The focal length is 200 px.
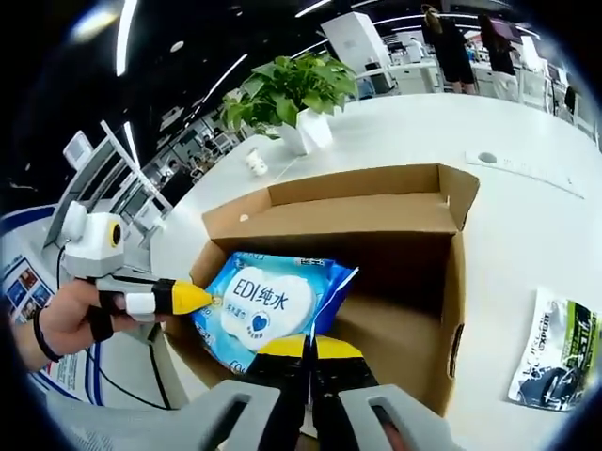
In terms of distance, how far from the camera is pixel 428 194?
8.71 inches

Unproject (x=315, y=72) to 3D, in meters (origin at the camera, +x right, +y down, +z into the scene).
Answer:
(0.015, -0.377, 0.324)

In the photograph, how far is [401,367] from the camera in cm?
13.6

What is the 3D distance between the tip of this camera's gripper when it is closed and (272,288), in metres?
0.053

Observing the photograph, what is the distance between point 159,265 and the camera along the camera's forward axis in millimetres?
605

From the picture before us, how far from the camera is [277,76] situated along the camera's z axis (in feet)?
1.119

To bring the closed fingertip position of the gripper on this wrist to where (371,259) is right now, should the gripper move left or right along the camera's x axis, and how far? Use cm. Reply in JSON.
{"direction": "right", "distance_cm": 4.3}

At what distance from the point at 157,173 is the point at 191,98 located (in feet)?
7.720

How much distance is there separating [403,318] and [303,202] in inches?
9.34

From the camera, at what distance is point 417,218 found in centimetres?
14.2

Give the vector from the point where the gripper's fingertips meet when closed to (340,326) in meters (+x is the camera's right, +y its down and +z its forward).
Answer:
(0.021, 0.032, 0.063)

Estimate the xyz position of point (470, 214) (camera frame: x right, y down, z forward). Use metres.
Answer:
(0.210, -0.035, 0.194)

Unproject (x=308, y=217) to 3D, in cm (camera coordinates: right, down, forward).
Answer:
(0.0, -2.7, 22.6)

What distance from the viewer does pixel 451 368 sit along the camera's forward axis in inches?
2.63

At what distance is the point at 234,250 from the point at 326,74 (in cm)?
42.5

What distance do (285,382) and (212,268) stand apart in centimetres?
23.9

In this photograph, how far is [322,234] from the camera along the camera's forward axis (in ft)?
0.550

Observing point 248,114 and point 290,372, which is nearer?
point 290,372

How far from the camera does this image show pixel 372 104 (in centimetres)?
67.2

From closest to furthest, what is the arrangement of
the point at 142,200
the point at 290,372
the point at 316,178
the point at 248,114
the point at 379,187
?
the point at 290,372 < the point at 379,187 < the point at 316,178 < the point at 248,114 < the point at 142,200

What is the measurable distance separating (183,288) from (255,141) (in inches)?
49.57

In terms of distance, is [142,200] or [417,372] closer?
[417,372]

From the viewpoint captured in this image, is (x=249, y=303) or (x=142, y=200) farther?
(x=142, y=200)

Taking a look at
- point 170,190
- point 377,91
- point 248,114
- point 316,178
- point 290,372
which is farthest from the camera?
point 377,91

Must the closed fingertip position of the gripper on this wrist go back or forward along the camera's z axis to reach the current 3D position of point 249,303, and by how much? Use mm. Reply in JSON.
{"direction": "forward", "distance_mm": 30}

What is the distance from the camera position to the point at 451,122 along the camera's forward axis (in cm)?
34.6

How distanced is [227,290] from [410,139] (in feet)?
1.505
